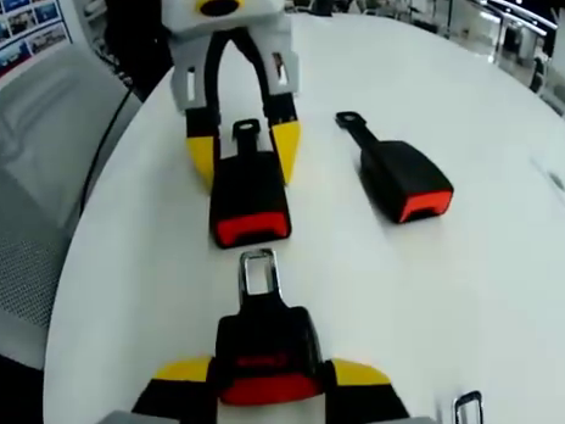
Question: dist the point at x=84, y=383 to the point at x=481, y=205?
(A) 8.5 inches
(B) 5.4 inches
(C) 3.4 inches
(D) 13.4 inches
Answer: (D) 13.4 inches

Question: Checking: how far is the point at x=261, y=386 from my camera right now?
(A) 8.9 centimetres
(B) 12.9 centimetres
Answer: (A) 8.9 centimetres

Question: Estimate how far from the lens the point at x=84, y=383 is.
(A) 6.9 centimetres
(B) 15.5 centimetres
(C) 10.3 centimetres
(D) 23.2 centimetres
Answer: (C) 10.3 centimetres

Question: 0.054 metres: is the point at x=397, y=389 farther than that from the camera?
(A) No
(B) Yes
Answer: (B) Yes

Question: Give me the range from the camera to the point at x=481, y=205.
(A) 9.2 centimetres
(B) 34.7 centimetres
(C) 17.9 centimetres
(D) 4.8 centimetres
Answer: (C) 17.9 centimetres

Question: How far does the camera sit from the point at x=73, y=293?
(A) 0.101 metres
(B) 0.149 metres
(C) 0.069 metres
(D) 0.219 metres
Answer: (B) 0.149 metres

